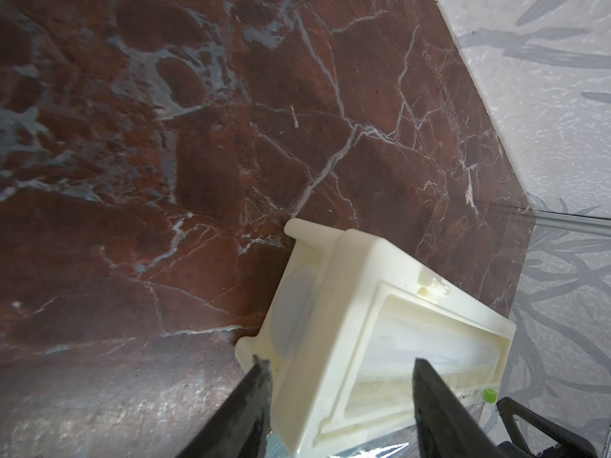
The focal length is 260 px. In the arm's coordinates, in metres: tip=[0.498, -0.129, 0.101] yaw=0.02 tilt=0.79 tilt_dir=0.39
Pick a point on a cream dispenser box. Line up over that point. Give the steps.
Cream dispenser box: pixel (345, 301)
Where the gripper would land: (322, 357)
Error right in the image ≈ 0.011 m
Error up in the image ≈ 0.019 m
Image right, in the arm's axes = (cos(yaw), sin(yaw)) = (cos(0.02), sin(0.02)) = (1.000, 0.020)
Image up, in the arm's axes = (-sin(yaw), cos(yaw)) = (-0.020, 1.000)
Move = error right × image right + error up × image up = 0.011 × (1.000, 0.020) + 0.019 × (-0.020, 1.000) = (0.011, 0.019) m
New position = tip + move = (0.498, -0.129) + (0.011, 0.019) = (0.509, -0.110) m
Distance to move = √(0.011² + 0.019²) = 0.022 m
Lined up before moving (within 0.02 m)? 0.022 ≥ 0.02, so no
